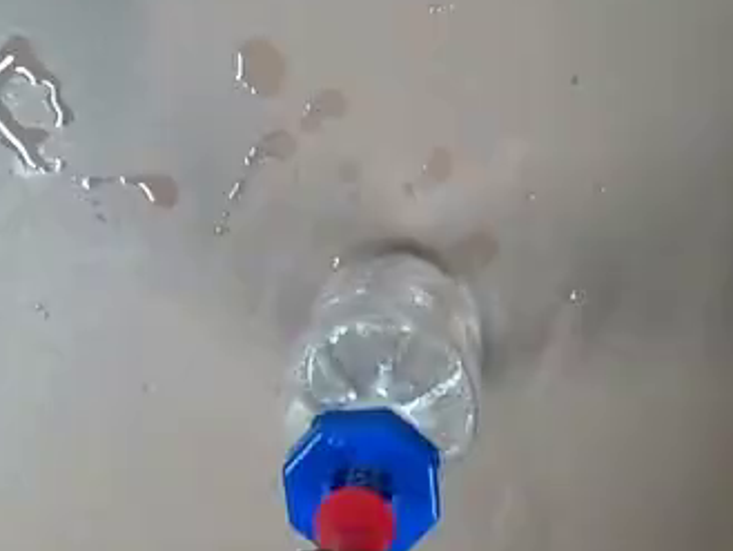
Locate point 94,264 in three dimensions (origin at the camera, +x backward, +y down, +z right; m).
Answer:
(-0.300, -0.004, -0.093)

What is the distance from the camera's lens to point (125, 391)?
312 mm

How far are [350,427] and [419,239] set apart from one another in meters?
0.108

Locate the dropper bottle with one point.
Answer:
(375, 393)

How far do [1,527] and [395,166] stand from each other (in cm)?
20.9

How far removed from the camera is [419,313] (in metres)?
0.246

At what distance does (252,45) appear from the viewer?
27.3 centimetres

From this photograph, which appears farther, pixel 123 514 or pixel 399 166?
pixel 123 514

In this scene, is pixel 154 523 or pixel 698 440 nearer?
pixel 698 440

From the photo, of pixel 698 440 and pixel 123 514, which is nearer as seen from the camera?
pixel 698 440

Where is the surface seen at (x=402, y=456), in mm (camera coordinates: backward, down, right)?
(-185, 39, 8)

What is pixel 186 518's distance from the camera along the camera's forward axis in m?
0.325

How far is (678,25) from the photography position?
256 mm

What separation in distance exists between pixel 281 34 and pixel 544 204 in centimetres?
9.9

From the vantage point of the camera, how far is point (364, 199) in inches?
11.13

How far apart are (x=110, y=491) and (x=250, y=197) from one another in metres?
0.128

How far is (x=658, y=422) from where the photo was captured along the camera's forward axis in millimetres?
292

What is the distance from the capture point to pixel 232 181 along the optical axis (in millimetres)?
286
